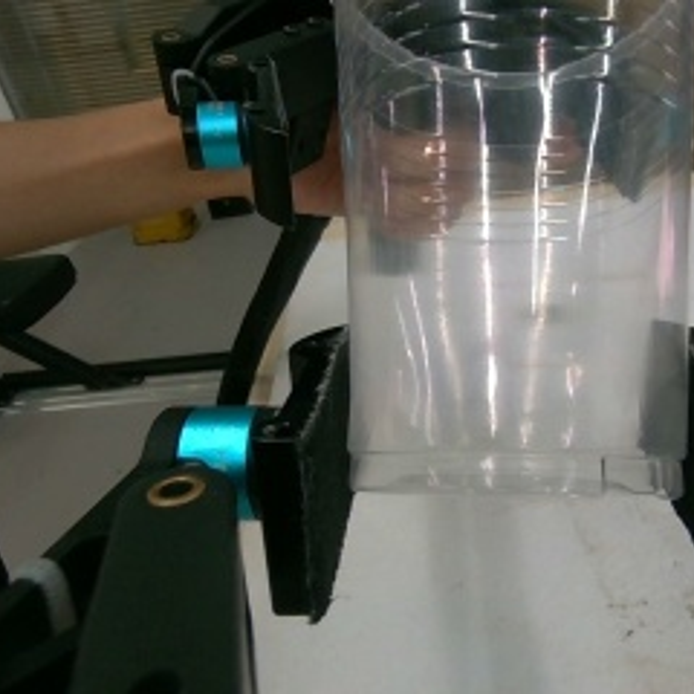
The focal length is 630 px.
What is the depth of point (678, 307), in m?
0.089
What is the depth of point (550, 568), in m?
0.236
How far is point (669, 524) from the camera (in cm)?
24.6
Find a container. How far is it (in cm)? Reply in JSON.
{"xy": [519, 99], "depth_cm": 8.1}
